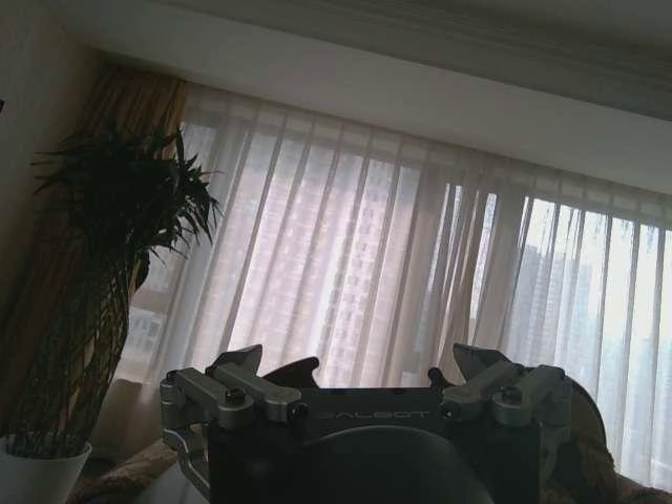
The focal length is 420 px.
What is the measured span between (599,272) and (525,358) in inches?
30.76

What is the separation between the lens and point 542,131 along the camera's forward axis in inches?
83.12

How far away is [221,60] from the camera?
215.3 centimetres

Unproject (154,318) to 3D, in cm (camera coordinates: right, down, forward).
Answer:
(-107.5, 36.1, 242.8)

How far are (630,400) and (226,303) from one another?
246.3 centimetres

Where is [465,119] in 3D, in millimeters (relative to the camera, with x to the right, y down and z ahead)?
(671, -724, 2160)

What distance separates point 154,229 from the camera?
5.821ft

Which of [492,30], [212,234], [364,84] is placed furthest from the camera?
[212,234]

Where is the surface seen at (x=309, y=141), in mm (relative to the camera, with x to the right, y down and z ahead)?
(-180, -739, 2634)

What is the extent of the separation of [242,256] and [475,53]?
1.631m

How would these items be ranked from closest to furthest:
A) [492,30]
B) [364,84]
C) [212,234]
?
[492,30]
[364,84]
[212,234]

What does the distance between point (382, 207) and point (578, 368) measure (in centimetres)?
152.3

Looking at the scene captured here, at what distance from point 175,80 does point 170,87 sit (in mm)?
57

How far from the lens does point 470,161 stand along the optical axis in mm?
2656

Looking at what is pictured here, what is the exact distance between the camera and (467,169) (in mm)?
2646

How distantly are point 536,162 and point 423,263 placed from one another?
902 mm

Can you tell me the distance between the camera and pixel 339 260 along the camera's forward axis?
99.00 inches

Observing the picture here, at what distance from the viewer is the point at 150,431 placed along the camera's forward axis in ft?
7.637

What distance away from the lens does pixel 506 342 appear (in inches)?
97.69

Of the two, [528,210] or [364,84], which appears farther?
[528,210]

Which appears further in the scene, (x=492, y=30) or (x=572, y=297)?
(x=572, y=297)

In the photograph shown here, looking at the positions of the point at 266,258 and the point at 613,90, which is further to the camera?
the point at 266,258

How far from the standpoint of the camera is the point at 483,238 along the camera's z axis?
259.2 centimetres
